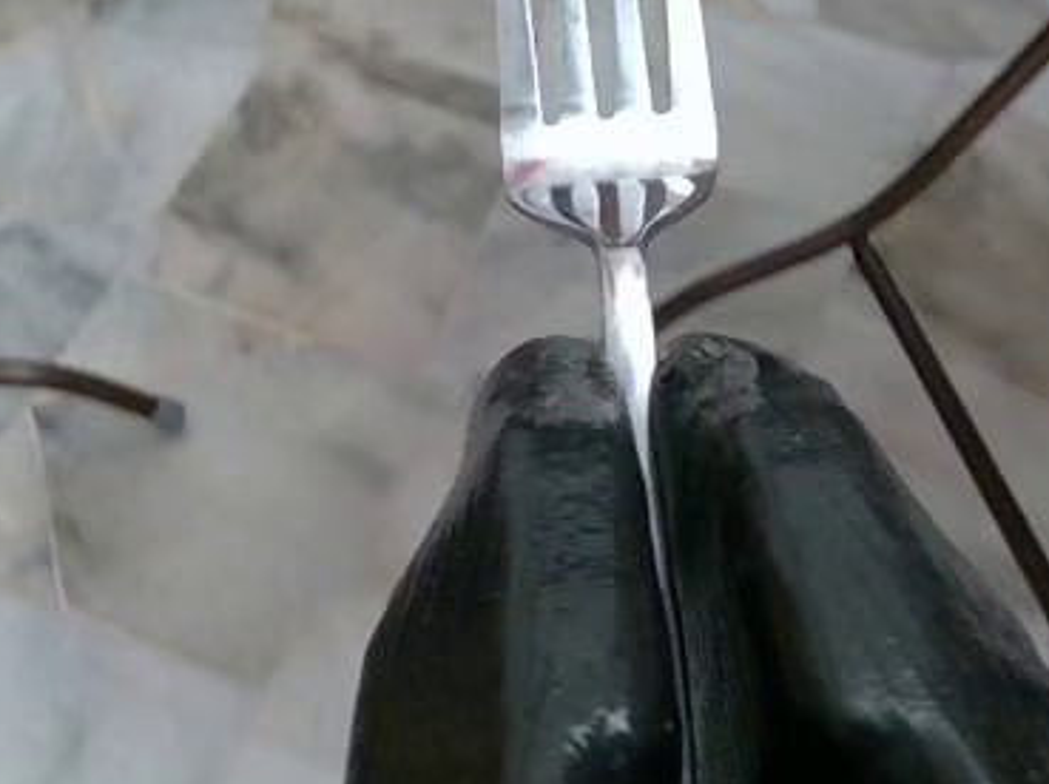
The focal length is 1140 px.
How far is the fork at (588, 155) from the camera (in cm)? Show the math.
Physical size ≈ 2.1 cm
Edge pixels: (504, 158), (715, 151)
Size in pixels = sqrt((715 - 504)^2 + (158 - 151)^2) = 211 px
Depth = focal length * physical size / size in pixels = 1140 * 2.1 / 211 = 11.3 cm
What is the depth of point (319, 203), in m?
1.15
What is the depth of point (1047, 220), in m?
1.13
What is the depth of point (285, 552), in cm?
90.2
